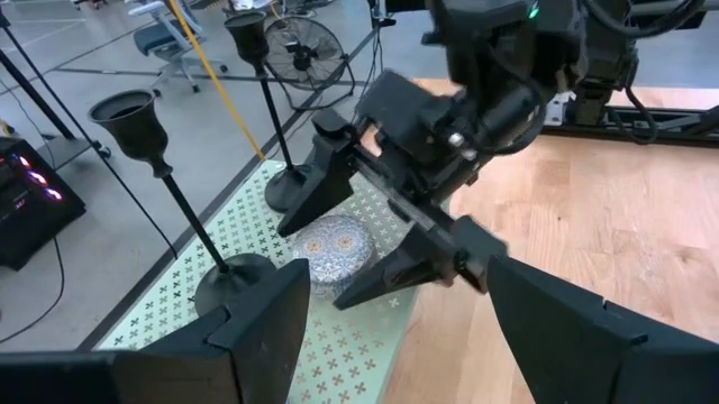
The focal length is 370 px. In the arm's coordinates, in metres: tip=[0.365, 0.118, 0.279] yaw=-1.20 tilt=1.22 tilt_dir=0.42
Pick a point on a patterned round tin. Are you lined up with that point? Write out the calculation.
Patterned round tin: pixel (335, 242)
Spot straight below the gripper: below the image
Error right in the image ≈ -0.046 m
Error up in the image ≈ 0.114 m
Image right, in the arm's axes = (cos(yaw), sin(yaw)) = (cos(-1.20), sin(-1.20)) = (0.362, -0.932)
Image up, in the arm's axes = (-sin(yaw), cos(yaw)) = (0.932, 0.362)
Move = error right × image right + error up × image up = -0.046 × (0.362, -0.932) + 0.114 × (0.932, 0.362) = (0.090, 0.084) m
Goal = tip + move = (0.365, 0.118) + (0.090, 0.084) = (0.455, 0.202) m
Distance to move = √(0.090² + 0.084²) = 0.123 m
Lined up (within 0.02 m)? 0.123 ≥ 0.02, so no
